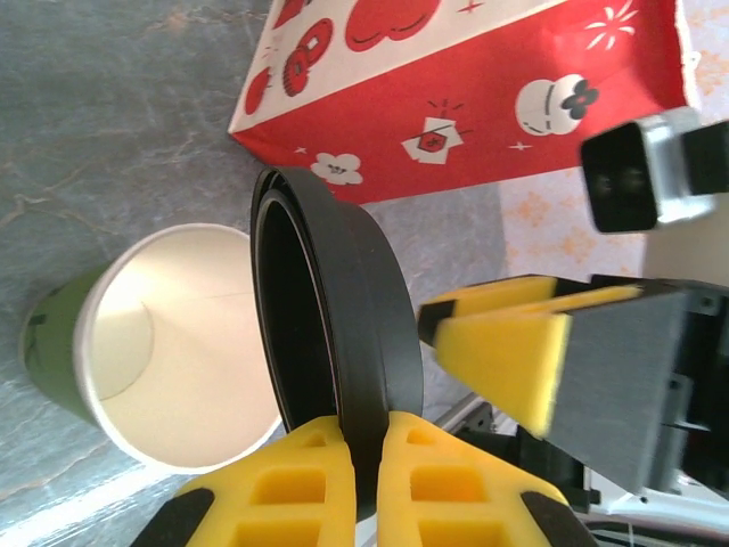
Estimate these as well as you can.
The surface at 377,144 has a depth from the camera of 28.3 cm.
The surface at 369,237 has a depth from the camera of 10.2 cm.
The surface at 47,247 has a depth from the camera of 21.5 cm.
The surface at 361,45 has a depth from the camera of 24.5 cm.
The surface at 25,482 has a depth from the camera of 20.1 cm.
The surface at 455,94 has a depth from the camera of 23.9 cm.
